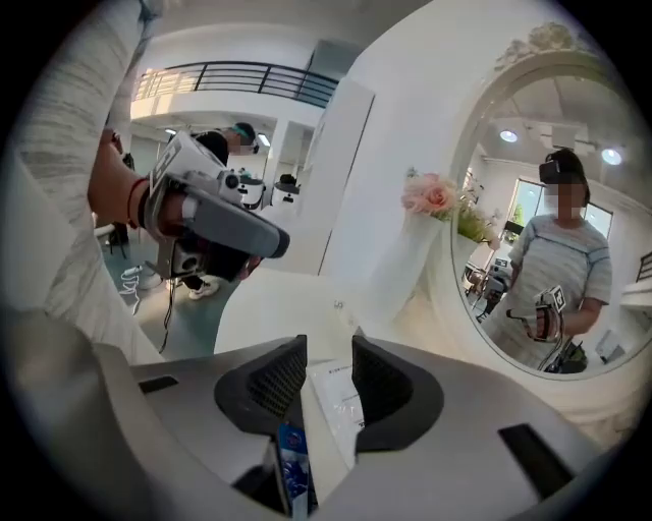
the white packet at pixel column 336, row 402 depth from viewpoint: 0.160 m
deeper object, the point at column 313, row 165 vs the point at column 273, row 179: the point at column 273, row 179
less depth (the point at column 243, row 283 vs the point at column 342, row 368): the point at column 342, row 368
